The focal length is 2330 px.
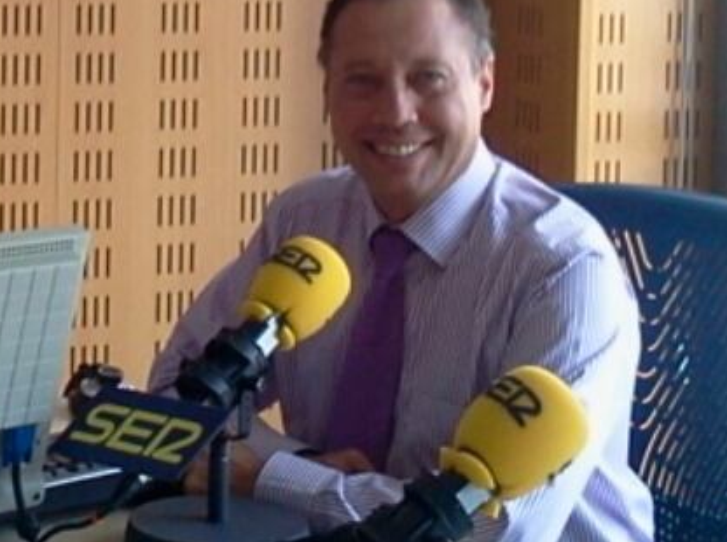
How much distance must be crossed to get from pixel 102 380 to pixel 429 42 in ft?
2.06

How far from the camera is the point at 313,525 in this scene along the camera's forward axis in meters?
2.46

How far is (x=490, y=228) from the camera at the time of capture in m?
2.69

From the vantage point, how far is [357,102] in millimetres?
2765

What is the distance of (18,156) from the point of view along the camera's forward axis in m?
3.73

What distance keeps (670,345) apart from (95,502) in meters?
0.72

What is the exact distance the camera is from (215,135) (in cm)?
390

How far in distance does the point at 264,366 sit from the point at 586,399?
462 mm

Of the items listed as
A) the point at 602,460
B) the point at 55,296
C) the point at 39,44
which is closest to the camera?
the point at 55,296

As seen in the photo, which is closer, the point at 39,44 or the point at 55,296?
the point at 55,296

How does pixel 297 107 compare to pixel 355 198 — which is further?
pixel 297 107

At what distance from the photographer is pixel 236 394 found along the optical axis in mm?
2131

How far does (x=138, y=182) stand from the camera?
384 cm

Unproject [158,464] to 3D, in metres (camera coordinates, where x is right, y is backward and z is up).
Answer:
(-0.18, -2.02, -0.17)

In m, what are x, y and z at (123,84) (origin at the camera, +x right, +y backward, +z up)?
(-0.39, -3.80, 0.30)

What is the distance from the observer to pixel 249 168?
394 cm

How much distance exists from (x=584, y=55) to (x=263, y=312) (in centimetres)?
178

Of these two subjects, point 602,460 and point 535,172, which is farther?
point 535,172

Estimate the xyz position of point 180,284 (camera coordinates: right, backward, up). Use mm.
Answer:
(-306, -3906, -22)

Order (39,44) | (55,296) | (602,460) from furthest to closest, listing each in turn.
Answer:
(39,44)
(602,460)
(55,296)

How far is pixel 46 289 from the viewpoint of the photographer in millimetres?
2206

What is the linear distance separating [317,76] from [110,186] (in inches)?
16.2

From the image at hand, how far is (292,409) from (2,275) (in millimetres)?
738
